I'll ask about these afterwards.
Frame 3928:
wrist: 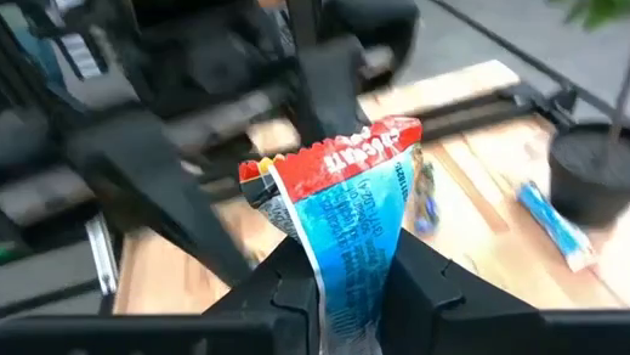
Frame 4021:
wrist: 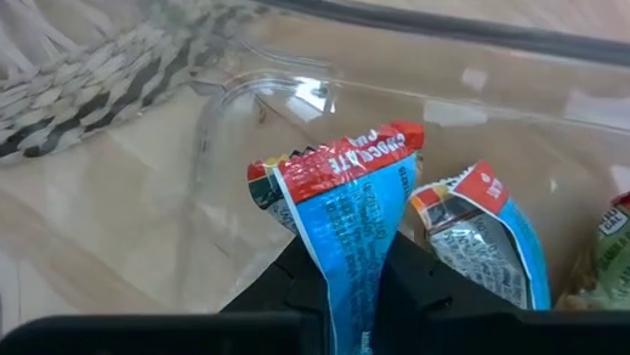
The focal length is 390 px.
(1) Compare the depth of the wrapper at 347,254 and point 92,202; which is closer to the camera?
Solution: Of the wrapper at 347,254 and point 92,202, the camera is closer to the wrapper at 347,254.
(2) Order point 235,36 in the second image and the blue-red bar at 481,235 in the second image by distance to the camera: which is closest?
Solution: Of point 235,36 in the second image and the blue-red bar at 481,235 in the second image, the shallower in depth is the blue-red bar at 481,235 in the second image.
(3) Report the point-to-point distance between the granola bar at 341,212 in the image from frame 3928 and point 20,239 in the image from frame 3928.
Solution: Taking depth into account, the granola bar at 341,212 in the image from frame 3928 and point 20,239 in the image from frame 3928 are 13.3cm apart.
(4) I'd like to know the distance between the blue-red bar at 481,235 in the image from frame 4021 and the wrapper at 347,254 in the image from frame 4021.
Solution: The 3D distance between the blue-red bar at 481,235 in the image from frame 4021 and the wrapper at 347,254 in the image from frame 4021 comes to 4.5cm.
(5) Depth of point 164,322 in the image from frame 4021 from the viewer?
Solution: In camera coordinates, point 164,322 in the image from frame 4021 has a depth of 3.5cm.
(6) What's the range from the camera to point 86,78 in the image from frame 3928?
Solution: From where the picture was taken, point 86,78 in the image from frame 3928 is about 156.1cm away.
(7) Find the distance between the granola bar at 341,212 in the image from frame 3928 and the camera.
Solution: The camera's distance to the granola bar at 341,212 in the image from frame 3928 comes out to 7.5cm.
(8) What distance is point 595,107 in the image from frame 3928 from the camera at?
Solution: The estimated depth of point 595,107 in the image from frame 3928 from the camera is 193.3cm.
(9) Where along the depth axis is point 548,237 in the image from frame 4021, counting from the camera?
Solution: Point 548,237 in the image from frame 4021 sits 13.0cm from the camera.
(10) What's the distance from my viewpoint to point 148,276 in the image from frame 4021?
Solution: The estimated depth of point 148,276 in the image from frame 4021 from the camera is 14.9cm.
